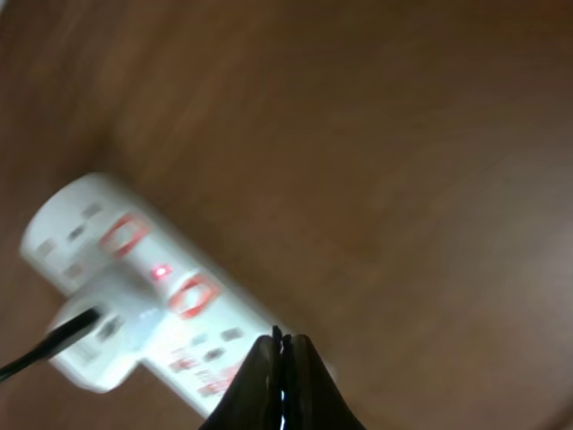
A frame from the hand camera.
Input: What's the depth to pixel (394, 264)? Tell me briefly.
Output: Its depth is about 22.5 cm.
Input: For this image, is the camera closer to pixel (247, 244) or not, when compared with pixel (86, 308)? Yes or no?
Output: No.
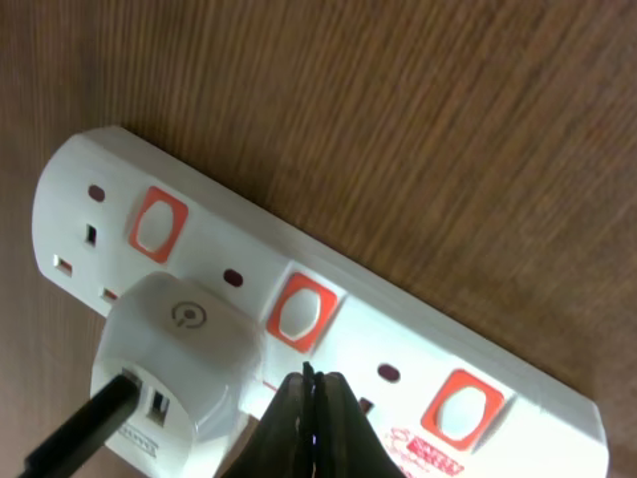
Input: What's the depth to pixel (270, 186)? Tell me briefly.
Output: Its depth is about 14.5 cm.
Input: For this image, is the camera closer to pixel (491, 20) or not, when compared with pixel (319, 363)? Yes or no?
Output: Yes.
